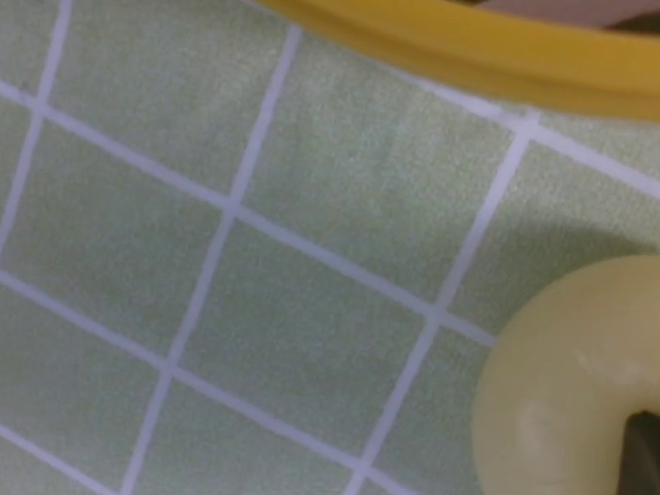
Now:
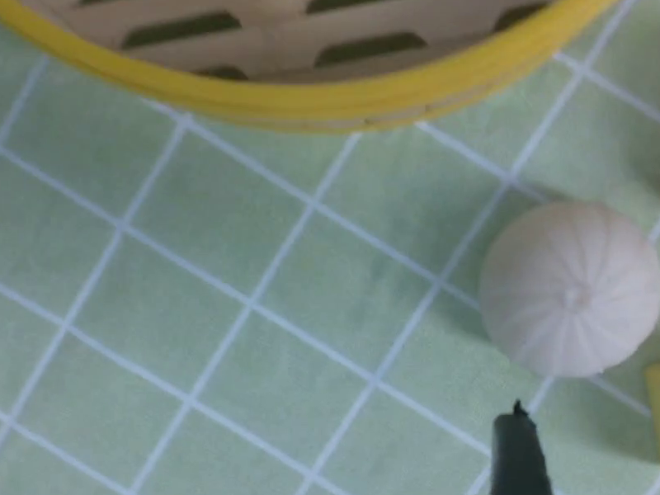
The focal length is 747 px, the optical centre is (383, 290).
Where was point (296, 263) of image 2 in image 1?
out of view
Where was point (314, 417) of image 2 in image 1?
out of view
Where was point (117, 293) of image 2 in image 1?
[436, 419]
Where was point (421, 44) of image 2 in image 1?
out of view
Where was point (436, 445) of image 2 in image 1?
out of view
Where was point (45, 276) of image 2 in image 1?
[325, 399]
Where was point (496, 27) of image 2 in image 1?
out of view
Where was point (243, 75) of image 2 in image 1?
out of view
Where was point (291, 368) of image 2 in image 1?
out of view
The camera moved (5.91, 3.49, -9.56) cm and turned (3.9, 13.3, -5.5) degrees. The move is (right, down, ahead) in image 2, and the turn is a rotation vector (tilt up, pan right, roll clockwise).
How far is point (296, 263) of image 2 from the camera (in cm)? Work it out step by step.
Same point in image 1: out of view, so can't triangulate
Depth: about 24.0 cm
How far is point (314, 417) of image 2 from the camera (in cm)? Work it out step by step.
Same point in image 1: out of view, so can't triangulate
Depth: about 24.7 cm
